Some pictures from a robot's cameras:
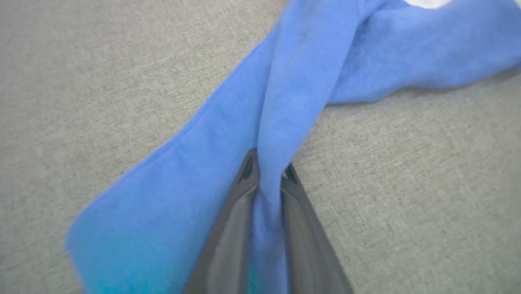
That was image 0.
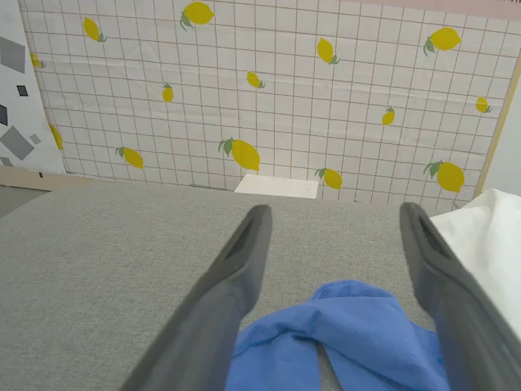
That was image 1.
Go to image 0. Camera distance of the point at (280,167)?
0.083 m
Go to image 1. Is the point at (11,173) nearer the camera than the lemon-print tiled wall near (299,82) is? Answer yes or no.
no
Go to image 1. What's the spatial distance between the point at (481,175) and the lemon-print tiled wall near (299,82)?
0.560 m
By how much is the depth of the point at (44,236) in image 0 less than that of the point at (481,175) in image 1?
0.722 m
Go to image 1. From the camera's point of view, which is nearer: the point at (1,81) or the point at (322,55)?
the point at (322,55)
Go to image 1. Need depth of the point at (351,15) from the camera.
0.728 m
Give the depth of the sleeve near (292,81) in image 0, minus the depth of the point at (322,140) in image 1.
-0.797 m
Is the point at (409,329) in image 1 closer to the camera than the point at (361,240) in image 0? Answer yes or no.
no
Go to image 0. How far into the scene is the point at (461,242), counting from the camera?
0.091 m
